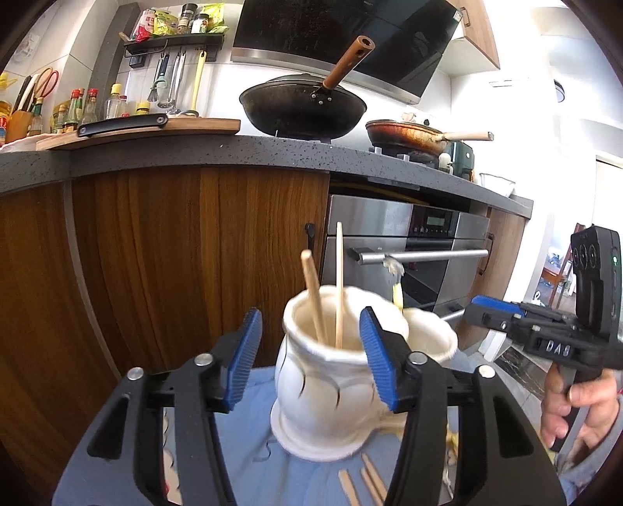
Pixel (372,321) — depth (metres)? Looks like 0.105 m.
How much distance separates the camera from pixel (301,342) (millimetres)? Around 132 mm.
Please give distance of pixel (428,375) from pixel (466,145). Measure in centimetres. About 132.2 cm.
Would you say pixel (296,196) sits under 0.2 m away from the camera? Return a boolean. false
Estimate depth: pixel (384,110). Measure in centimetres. Close to 96.7 cm.
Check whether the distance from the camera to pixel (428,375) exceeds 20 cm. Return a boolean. false
